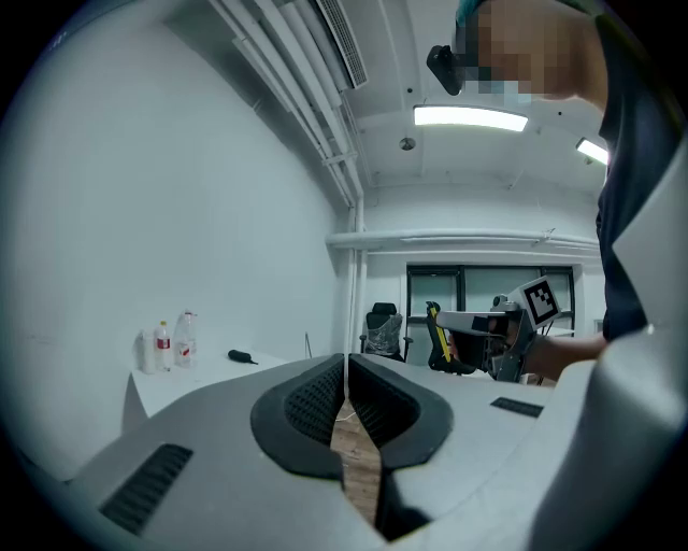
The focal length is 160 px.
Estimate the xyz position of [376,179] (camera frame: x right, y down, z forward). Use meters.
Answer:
(0.579, -1.742, 2.724)

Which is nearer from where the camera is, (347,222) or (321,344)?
(321,344)

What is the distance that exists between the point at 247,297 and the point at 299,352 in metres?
0.96

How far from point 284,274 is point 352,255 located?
127.8cm

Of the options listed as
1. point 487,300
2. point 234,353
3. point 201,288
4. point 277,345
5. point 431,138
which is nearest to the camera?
point 201,288

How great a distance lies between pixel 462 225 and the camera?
2215mm

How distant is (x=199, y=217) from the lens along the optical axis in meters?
0.75

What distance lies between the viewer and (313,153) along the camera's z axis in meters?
2.00

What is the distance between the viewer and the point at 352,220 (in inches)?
102.70

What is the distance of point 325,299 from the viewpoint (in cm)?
237.8

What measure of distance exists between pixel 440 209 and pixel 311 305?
8.226 feet

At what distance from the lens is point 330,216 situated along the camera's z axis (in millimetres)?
2560

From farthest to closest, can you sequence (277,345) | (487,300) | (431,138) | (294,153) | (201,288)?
(487,300)
(431,138)
(294,153)
(277,345)
(201,288)

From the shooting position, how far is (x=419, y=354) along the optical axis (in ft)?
7.84

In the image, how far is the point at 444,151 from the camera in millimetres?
1978

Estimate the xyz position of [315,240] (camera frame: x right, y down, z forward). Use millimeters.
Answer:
(-402, -437, 2120)

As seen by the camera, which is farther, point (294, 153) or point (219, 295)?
point (294, 153)

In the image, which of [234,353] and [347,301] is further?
[347,301]

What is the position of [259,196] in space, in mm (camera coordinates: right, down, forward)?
(-731, -653, 1208)

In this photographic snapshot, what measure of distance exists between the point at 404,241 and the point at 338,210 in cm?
138.3

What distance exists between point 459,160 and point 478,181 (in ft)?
2.03

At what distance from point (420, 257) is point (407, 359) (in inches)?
67.55

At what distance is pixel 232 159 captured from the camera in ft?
2.98
